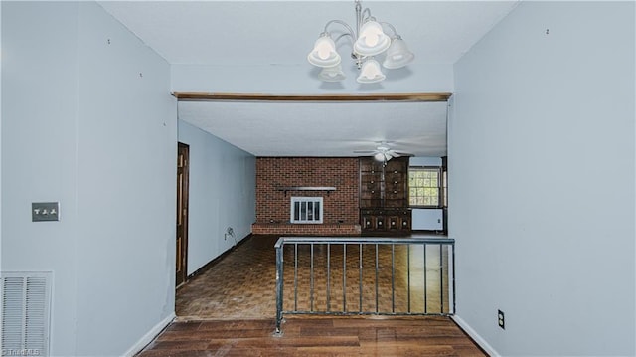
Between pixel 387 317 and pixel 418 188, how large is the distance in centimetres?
668

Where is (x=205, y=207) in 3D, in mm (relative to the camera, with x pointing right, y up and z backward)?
(-1696, -433, -4781)

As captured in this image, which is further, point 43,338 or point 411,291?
point 411,291

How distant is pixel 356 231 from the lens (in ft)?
27.9

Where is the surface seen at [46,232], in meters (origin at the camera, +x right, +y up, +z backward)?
(-1.47, -0.29, -1.72)

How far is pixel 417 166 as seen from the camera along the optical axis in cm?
905

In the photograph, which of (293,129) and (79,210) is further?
(293,129)

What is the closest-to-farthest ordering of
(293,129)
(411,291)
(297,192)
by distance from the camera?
(411,291)
(293,129)
(297,192)

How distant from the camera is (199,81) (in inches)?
108

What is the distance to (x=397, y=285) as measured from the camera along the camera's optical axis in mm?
4035

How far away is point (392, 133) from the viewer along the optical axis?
5.06 meters

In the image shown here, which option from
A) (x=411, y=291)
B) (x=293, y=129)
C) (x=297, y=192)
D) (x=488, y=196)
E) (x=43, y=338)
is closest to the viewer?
(x=43, y=338)

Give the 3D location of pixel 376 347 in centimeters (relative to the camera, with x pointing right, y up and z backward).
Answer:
(42, -122, -230)

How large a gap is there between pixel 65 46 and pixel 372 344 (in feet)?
8.87

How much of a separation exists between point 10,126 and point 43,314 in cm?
103

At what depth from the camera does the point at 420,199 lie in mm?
9016

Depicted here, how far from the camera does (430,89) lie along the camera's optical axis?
2713mm

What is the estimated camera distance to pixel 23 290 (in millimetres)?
1717

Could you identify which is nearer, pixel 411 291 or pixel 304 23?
pixel 304 23

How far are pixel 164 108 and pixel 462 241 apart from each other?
105 inches

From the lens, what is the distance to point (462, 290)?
257cm

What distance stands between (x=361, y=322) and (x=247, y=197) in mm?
5494

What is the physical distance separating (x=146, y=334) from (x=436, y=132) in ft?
14.8
